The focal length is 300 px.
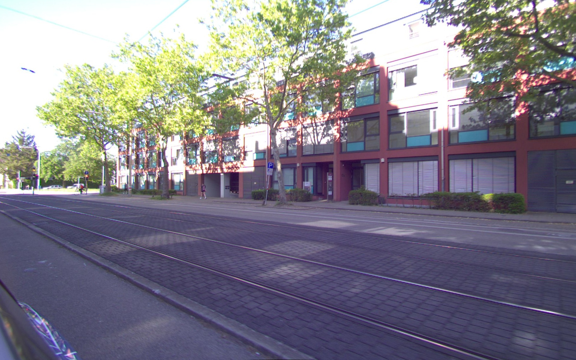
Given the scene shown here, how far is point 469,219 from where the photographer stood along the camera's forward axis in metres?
13.0

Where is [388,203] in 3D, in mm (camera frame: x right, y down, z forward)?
(6548, 1479, 18769)

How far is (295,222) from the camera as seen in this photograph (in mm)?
11381

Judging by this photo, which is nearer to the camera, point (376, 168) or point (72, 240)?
point (72, 240)

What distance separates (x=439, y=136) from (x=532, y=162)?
7592 mm

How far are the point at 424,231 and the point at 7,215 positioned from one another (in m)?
17.8

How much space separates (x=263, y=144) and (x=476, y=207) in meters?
18.3

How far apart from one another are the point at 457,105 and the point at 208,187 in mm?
27557

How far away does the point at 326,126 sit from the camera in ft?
78.3

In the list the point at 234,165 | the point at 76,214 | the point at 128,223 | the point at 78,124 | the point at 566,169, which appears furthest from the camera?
the point at 78,124

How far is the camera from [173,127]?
89.7 ft

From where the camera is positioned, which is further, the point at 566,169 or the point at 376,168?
the point at 376,168

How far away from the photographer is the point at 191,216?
41.0 ft

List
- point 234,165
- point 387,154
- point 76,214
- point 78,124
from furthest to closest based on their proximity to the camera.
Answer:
point 78,124 → point 234,165 → point 387,154 → point 76,214

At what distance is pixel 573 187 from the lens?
14.3 metres

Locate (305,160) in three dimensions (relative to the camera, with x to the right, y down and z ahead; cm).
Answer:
(181, -149, 2503)

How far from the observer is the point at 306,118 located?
25.0m

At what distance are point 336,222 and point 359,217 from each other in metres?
2.71

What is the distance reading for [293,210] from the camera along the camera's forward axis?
18080 millimetres

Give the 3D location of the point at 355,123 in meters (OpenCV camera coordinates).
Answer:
(5.94, -4.52, 24.88)

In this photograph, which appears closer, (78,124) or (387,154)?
(387,154)

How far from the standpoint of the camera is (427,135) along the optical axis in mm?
18897

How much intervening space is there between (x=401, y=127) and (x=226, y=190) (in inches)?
752
